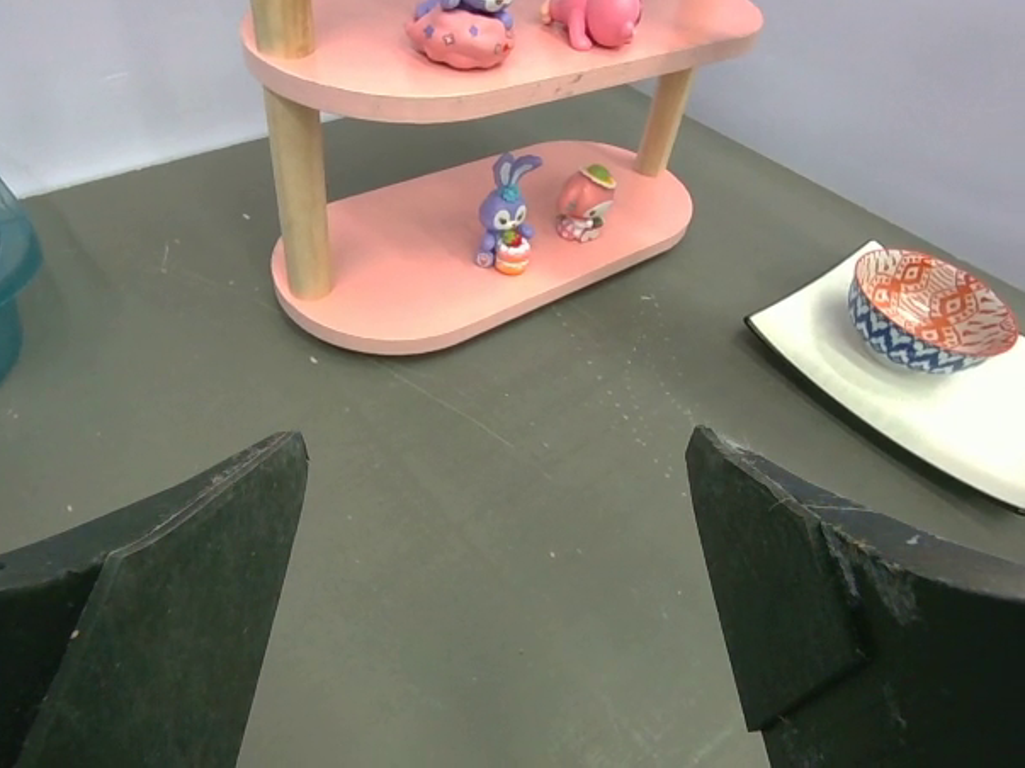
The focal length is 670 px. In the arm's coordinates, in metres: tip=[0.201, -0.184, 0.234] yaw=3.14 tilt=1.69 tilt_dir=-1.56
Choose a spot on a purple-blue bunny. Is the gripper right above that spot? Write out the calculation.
Purple-blue bunny: at (502, 211)
Where the gripper would land: (446, 756)
Error right in the image ≈ 0.016 m
Error up in the image ≈ 0.330 m
Image right, in the arm's axes = (cos(yaw), sin(yaw)) = (cos(3.14), sin(3.14)) = (-1.000, 0.002)
Image up, in the arm's axes = (-sin(yaw), cos(yaw)) = (-0.002, -1.000)
Move = error right · image right + error up · image up = 0.016 · (-1.000, 0.002) + 0.330 · (-0.002, -1.000) = (-0.017, -0.330) m
Goal = tip + move = (0.201, -0.184) + (-0.017, -0.330) = (0.184, -0.514) m
Distance to move = √((-0.017)² + (-0.330)²) = 0.330 m
Lined up (within 0.02 m)? 0.330 ≥ 0.02, so no
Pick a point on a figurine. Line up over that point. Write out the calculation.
Figurine: at (600, 12)
Where the gripper would land: (446, 756)
Error right in the image ≈ 0.059 m
Error up in the image ≈ 0.330 m
Image right, in the arm's axes = (cos(yaw), sin(yaw)) = (cos(3.14), sin(3.14)) = (-1.000, 0.002)
Image up, in the arm's axes = (-sin(yaw), cos(yaw)) = (-0.002, -1.000)
Move = error right · image right + error up · image up = 0.059 · (-1.000, 0.002) + 0.330 · (-0.002, -1.000) = (-0.060, -0.330) m
Goal = tip + move = (0.201, -0.184) + (-0.060, -0.330) = (0.141, -0.514) m
Distance to move = √((-0.060)² + (-0.330)²) = 0.335 m
Lined up to begin with (within 0.02 m)? 0.335 ≥ 0.02, so no
